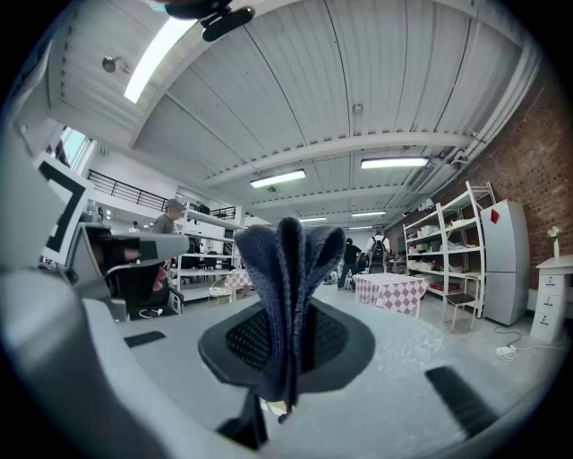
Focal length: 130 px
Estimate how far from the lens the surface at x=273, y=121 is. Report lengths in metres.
1.66 m.

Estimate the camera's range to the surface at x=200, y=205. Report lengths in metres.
2.70 m.

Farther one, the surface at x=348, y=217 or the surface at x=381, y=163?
The surface at x=348, y=217.

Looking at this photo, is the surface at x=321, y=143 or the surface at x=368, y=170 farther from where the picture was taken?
The surface at x=368, y=170.

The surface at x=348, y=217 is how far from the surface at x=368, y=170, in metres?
2.77 m.

